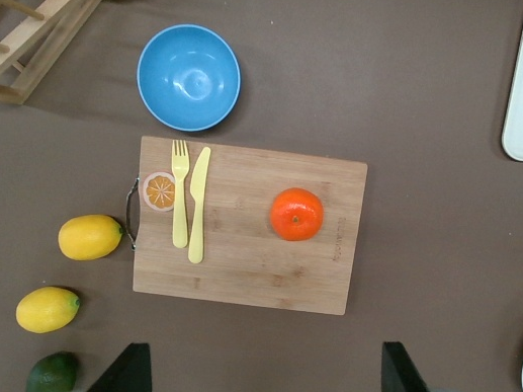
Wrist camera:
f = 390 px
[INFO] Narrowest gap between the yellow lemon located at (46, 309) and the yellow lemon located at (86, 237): 2.4 inches
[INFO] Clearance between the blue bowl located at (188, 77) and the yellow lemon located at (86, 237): 6.2 inches
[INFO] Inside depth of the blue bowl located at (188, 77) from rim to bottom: 1.6 inches
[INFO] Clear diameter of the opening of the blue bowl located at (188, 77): 4.9 inches
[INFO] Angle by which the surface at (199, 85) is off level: 3°
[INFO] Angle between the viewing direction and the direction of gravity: 9°
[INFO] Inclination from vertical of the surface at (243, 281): 89°
